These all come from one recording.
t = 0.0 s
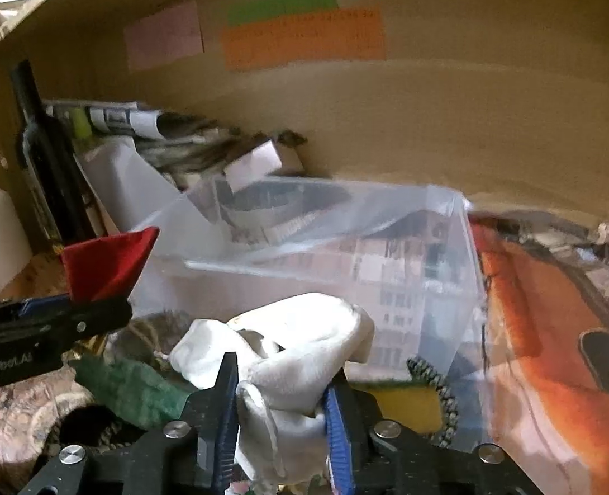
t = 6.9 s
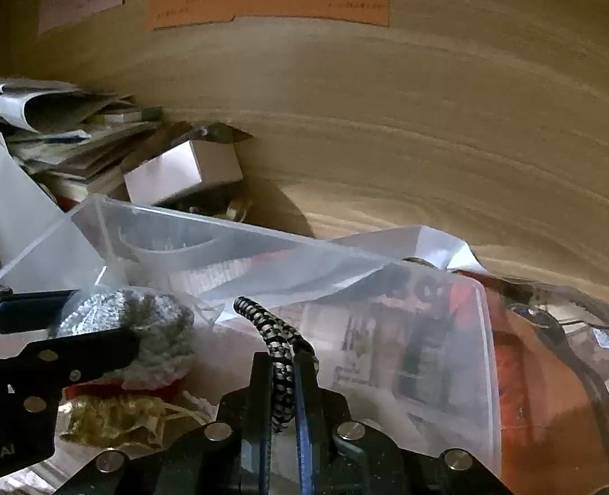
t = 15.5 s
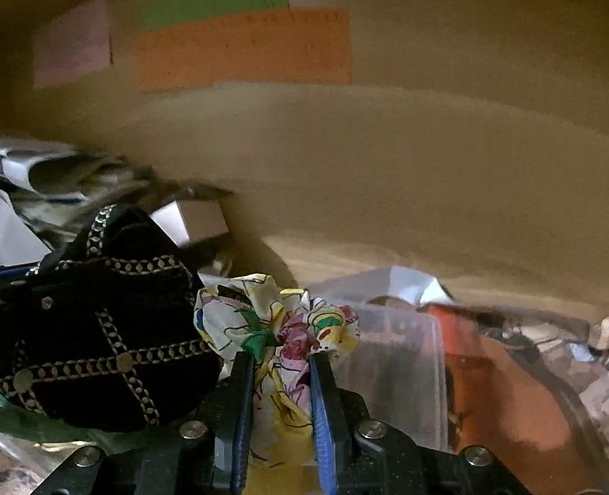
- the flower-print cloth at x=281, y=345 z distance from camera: 12.1 centimetres
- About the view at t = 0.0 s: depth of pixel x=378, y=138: 39.5 centimetres
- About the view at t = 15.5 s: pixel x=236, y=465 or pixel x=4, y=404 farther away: Pixel x=4, y=404
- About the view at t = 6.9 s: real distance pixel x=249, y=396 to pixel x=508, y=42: 26.1 centimetres
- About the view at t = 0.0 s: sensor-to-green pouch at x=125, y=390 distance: 15.5 centimetres
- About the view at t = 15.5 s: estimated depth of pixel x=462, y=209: 26.5 centimetres
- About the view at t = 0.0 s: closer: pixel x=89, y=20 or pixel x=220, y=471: Pixel x=220, y=471
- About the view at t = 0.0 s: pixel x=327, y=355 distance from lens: 10.6 centimetres
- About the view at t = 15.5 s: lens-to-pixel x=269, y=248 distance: 33.4 centimetres
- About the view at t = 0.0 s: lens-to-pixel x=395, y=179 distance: 41.1 centimetres
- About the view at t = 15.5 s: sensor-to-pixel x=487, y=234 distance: 26.6 centimetres
